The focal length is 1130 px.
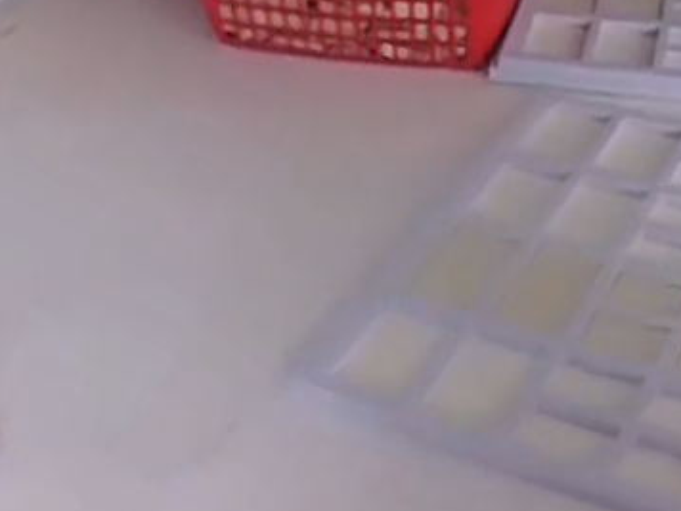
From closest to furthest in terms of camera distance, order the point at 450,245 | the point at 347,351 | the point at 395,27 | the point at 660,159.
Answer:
the point at 347,351
the point at 450,245
the point at 660,159
the point at 395,27

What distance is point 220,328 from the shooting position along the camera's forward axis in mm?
1193

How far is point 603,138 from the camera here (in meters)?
0.97

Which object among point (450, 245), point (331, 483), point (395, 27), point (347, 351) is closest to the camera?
point (331, 483)

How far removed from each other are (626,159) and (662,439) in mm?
337

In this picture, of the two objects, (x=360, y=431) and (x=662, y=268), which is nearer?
(x=360, y=431)

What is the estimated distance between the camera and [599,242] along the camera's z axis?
0.82 meters

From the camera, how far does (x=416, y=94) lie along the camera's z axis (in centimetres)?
105.0

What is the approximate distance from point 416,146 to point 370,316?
0.33 meters

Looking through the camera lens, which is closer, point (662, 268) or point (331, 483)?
point (331, 483)

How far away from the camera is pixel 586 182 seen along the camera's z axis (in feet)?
2.86

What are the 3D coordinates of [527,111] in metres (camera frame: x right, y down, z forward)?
(0.169, -0.130, 1.019)

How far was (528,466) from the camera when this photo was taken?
0.67 metres

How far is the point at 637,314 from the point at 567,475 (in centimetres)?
14.8

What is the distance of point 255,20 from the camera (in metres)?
1.07

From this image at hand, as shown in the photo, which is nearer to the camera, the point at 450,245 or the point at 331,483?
the point at 331,483

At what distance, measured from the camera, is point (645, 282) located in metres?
0.78

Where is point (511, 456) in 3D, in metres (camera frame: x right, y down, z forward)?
(0.104, 0.122, 0.680)

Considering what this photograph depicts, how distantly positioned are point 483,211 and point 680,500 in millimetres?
296

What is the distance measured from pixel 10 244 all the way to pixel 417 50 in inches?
17.77

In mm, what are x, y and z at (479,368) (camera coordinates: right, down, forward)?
(91, 74, 736)

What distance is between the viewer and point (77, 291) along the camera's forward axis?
1172 millimetres

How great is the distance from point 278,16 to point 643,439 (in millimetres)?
565
